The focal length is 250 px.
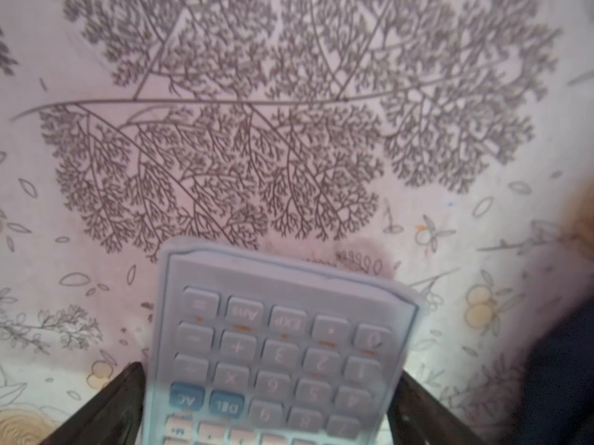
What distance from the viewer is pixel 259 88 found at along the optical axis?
75 millimetres

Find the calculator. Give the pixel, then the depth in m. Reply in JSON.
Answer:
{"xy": [277, 346], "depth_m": 0.075}

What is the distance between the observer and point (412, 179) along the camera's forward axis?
0.283ft

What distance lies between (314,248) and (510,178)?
0.065 m

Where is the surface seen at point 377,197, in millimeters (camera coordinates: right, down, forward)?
(25, -7, 86)

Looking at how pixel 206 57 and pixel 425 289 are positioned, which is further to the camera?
pixel 425 289

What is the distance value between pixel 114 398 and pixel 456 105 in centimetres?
13.5

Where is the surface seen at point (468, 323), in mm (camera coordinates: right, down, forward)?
(62, 35, 99)

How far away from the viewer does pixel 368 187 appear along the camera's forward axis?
8.5 centimetres

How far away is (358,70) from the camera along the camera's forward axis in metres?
0.078

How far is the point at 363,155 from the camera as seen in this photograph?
83 mm

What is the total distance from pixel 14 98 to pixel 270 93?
7.8 centimetres

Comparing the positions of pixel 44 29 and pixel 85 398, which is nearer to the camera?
pixel 44 29

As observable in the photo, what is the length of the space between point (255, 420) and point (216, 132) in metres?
0.089

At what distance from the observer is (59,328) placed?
0.080 meters

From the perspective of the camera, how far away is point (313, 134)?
0.261ft

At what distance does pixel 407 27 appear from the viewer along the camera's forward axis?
7.8cm
